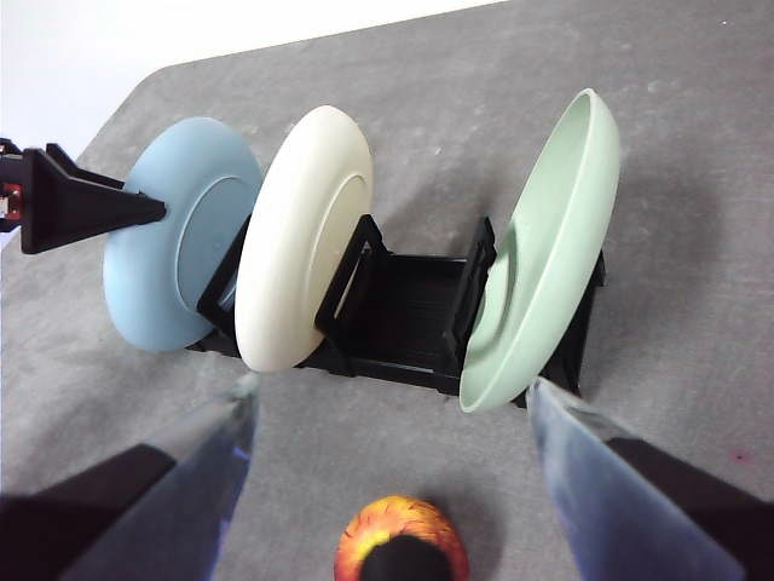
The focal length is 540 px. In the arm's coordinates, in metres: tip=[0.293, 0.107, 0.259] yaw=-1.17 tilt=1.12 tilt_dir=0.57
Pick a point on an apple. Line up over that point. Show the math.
Apple: pixel (397, 513)
Spot straight below the gripper: below the picture
Gap right in the picture ≈ -0.062 m
Gap up in the picture ≈ 0.038 m
Picture right, in the arm's axes = (cos(yaw), sin(yaw)) = (cos(-1.17), sin(-1.17)) = (0.390, -0.921)
Picture up, in the arm's axes = (-sin(yaw), cos(yaw)) = (0.921, 0.390)
Move = gap right × picture right + gap up × picture up = -0.062 × (0.390, -0.921) + 0.038 × (0.921, 0.390) = (0.011, 0.072) m
New position = tip + move = (0.293, 0.107) + (0.011, 0.072) = (0.304, 0.179) m
Length of the move = √(0.011² + 0.072²) = 0.073 m
Lined up already (within 0.02 m)? 0.073 ≥ 0.02, so no
